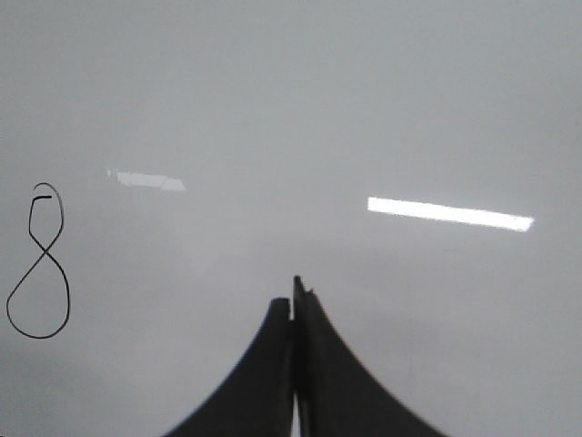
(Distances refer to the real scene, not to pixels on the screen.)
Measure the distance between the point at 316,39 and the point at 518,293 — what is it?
0.259m

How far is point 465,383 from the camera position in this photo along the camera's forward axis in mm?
336

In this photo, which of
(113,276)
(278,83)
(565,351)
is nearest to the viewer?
(565,351)

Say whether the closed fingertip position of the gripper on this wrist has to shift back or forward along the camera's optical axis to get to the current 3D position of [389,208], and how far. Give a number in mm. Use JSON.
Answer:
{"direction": "forward", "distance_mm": 247}

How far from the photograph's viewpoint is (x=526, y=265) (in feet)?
1.096

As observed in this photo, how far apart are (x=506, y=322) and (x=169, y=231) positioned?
0.290 metres

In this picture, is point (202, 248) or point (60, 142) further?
point (60, 142)

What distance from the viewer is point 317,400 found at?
0.071m

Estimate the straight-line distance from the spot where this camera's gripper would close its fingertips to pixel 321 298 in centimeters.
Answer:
25.9

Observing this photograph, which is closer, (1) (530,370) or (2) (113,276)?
(1) (530,370)

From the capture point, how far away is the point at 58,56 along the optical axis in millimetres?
455

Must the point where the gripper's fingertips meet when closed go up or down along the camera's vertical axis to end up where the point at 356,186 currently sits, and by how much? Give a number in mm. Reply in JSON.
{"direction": "up", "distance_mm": 50}

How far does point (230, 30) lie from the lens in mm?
407

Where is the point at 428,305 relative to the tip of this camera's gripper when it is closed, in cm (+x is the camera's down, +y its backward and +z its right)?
(4.4, -23.3, 10.6)

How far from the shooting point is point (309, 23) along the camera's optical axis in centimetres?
38.9

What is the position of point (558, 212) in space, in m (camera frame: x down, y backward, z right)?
(0.003, -0.332, 0.199)

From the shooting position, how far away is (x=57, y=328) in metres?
0.441

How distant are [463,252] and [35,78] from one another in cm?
44.0

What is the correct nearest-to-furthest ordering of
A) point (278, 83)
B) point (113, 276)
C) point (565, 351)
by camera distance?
point (565, 351)
point (278, 83)
point (113, 276)

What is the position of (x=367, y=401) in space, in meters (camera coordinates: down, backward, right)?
(0.030, -0.069, 0.012)

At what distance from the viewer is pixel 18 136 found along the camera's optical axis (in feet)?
1.519

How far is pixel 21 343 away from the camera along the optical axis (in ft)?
1.483

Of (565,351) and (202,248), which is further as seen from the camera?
(202,248)

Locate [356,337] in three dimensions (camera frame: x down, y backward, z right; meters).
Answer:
(0.104, -0.361, 0.055)

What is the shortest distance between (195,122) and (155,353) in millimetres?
214

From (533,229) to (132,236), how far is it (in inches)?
13.43

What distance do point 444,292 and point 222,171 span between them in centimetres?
21.2
